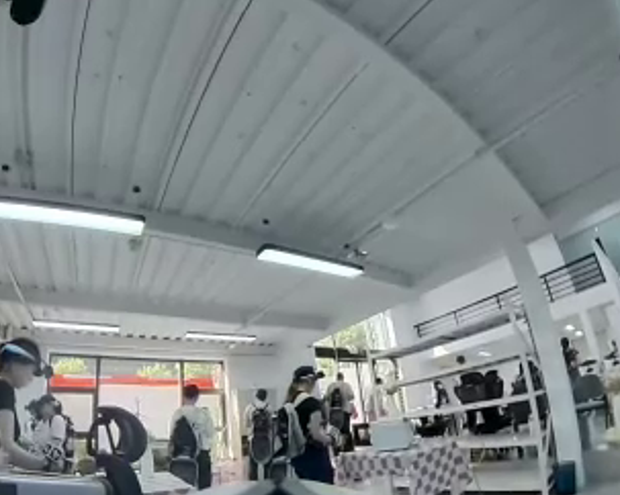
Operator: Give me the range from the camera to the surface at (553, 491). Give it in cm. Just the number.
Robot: 189.0
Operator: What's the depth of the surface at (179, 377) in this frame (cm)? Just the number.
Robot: 465.2
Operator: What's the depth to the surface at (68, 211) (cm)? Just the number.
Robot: 180.4
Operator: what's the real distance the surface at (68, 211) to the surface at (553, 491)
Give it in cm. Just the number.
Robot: 467.7
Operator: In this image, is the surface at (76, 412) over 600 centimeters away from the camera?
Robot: no
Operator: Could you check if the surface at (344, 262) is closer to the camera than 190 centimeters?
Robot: no
